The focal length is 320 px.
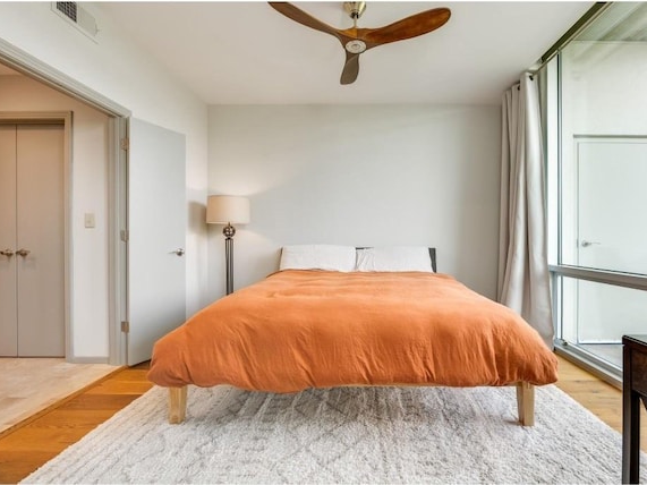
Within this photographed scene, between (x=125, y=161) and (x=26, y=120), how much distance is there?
1015 millimetres

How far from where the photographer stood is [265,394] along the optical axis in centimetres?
201

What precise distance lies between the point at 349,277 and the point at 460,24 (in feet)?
6.75

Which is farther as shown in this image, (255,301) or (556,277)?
(556,277)

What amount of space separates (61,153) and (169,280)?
1388 mm

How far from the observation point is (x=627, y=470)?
95cm

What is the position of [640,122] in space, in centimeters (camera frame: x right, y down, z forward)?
(217, -82, 209)

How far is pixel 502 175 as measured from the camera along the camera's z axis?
10.8ft

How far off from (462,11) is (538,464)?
2.60 m

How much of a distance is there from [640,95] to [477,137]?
152cm

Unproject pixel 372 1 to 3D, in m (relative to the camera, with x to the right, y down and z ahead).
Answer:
(0.32, -1.56, 2.07)

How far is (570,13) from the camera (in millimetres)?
2116

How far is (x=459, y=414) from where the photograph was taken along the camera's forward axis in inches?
67.6

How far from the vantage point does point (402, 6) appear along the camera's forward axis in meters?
2.11

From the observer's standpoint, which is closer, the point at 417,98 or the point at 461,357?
the point at 461,357

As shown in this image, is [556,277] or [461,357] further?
[556,277]

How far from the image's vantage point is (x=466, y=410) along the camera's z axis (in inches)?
68.8

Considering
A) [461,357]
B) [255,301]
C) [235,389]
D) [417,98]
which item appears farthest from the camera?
[417,98]

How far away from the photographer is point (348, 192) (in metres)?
3.66

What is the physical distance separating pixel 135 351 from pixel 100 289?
568 mm

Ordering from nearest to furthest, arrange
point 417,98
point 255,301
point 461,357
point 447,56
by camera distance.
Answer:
point 461,357 → point 255,301 → point 447,56 → point 417,98

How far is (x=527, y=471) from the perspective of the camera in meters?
1.28

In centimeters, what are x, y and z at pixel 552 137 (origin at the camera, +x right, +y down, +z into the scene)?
(209, -96, 283)
